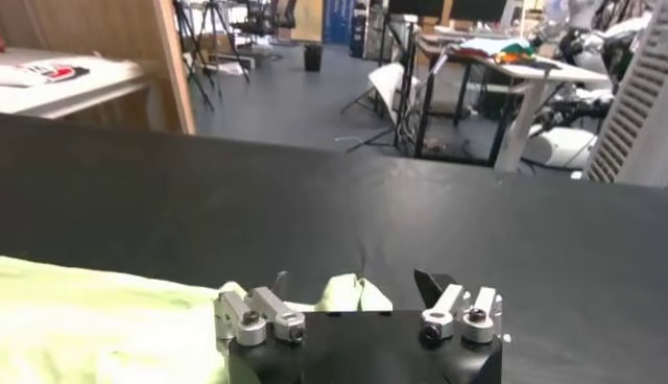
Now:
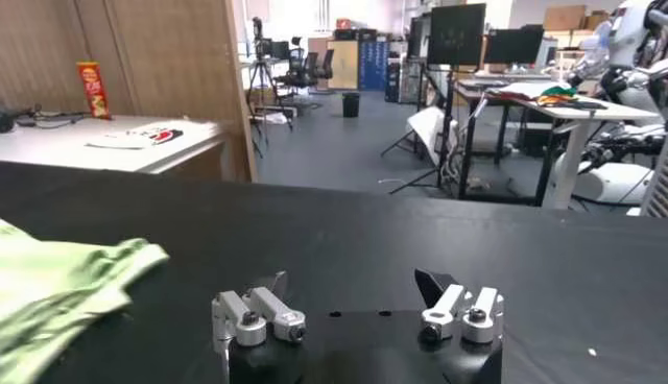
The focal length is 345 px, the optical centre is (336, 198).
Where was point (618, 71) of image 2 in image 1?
[576, 33]
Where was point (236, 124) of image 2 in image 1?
[162, 66]
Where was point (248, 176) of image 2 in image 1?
[178, 126]
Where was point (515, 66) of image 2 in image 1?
[479, 24]
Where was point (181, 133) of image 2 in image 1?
[87, 71]
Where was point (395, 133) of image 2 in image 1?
[356, 89]
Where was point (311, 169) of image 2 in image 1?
[266, 125]
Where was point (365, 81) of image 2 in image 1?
[330, 34]
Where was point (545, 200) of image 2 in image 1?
[497, 163]
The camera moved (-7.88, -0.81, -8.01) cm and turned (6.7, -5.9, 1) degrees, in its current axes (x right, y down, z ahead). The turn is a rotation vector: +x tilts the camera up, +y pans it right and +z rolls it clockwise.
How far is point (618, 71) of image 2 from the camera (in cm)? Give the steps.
Match in image 1: (576, 33)
Lens distortion: small
With the camera's turn undone = (576, 33) rotated by (-6.7, 5.9, -1) degrees = (616, 65)
Disparity in y = 65 - 71 = -6 px, too small to triangulate
Depth ≈ 208.2 cm
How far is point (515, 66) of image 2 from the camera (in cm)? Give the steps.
Match in image 1: (479, 24)
Lens distortion: small
With the camera's turn undone = (479, 24) rotated by (-6.7, 5.9, -1) degrees = (511, 62)
Disparity in x = 511 - 515 = -4 px, too small to triangulate
Depth ≈ 354.0 cm
